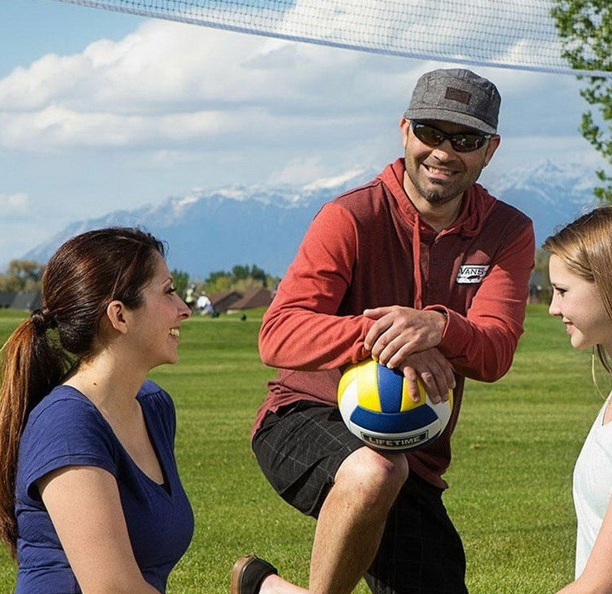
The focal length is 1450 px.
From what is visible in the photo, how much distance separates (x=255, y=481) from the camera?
38.9ft

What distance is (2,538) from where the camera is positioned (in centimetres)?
402

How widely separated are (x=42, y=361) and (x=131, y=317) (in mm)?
297

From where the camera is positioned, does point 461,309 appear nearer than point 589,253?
No

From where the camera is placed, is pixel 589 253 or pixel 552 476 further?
pixel 552 476

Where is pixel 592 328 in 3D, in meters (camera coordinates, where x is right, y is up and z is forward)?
(0.83, -0.09, 4.14)

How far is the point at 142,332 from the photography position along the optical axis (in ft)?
13.1

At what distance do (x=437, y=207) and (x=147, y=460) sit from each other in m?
1.85

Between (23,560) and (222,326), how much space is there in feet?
150

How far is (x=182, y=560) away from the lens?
7937 millimetres

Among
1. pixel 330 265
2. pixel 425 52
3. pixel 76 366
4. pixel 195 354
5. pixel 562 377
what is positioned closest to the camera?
pixel 76 366

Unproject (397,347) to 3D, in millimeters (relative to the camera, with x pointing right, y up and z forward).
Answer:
(291, -159, 4584)

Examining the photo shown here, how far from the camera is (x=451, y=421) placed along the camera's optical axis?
16.8ft

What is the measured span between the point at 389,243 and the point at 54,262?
5.69ft

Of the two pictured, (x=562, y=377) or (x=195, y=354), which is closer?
(x=562, y=377)

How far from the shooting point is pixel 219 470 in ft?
41.5

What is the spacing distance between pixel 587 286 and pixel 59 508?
5.22 feet

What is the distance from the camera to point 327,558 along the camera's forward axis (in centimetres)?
482

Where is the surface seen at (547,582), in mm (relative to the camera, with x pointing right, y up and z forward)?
(1178, -1397, 7006)

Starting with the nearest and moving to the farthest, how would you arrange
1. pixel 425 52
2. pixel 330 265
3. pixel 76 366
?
1. pixel 76 366
2. pixel 330 265
3. pixel 425 52

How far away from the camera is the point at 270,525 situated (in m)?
9.32

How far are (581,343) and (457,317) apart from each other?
687mm

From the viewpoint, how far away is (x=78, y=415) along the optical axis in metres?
3.76
